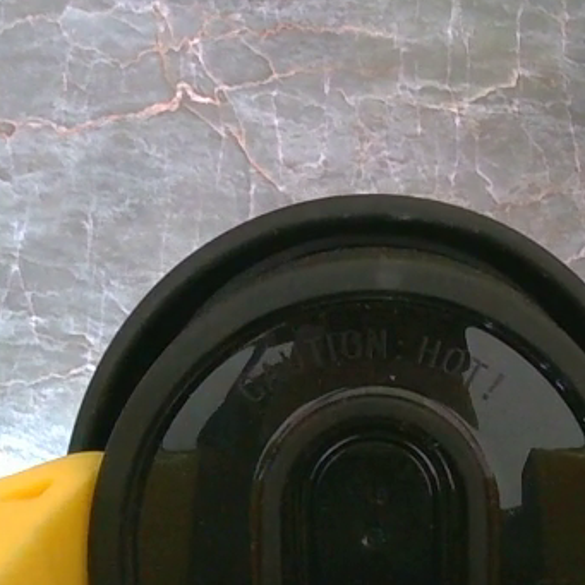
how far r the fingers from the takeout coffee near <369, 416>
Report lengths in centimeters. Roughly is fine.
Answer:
The takeout coffee near <369, 416> is located 2 centimeters from the end effector's fingertips.
